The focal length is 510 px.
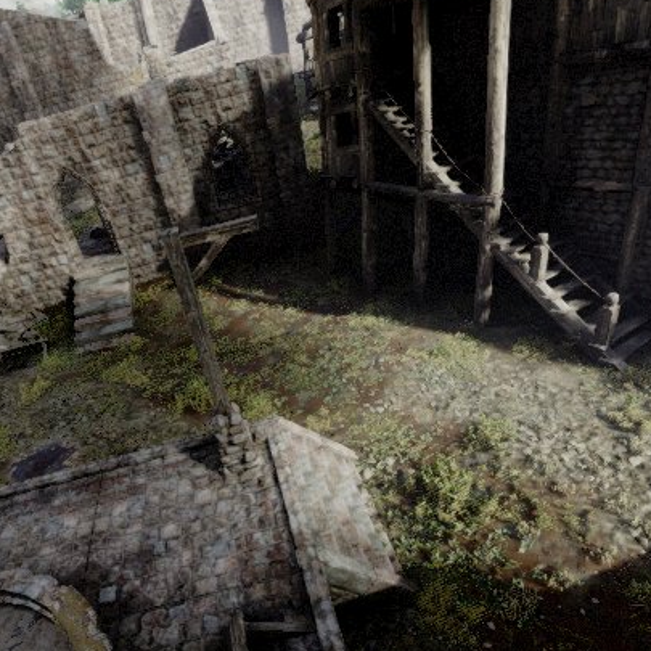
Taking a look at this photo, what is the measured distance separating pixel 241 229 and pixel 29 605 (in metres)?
6.76

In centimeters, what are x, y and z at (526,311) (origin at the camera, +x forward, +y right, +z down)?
(1656, 587, -30)

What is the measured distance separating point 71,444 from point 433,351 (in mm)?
10962

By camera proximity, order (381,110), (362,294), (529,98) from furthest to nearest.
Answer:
(362,294) → (381,110) → (529,98)

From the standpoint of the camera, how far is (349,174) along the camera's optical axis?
18.9 m

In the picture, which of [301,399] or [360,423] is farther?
[301,399]

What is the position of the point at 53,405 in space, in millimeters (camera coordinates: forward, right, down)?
(15841, -9045, 2673)

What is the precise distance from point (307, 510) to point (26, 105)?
38.9m

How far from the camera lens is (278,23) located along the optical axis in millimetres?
43863

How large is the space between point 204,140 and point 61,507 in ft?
54.9

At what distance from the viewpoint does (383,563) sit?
9.15 metres

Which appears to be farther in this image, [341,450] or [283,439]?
[341,450]

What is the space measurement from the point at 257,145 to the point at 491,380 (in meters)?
14.3

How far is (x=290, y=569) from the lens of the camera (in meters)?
7.76

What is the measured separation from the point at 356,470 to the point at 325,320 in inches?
322

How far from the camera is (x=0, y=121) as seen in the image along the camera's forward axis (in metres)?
36.2

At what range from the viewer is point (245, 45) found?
43.5 meters

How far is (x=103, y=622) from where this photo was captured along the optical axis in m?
7.17

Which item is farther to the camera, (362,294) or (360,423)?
(362,294)

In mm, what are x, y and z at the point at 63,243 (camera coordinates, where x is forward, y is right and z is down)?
(21934, -11624, -3580)

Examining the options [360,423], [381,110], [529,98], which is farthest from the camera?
[381,110]

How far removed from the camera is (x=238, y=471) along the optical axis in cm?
990

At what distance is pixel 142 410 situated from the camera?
1492 centimetres
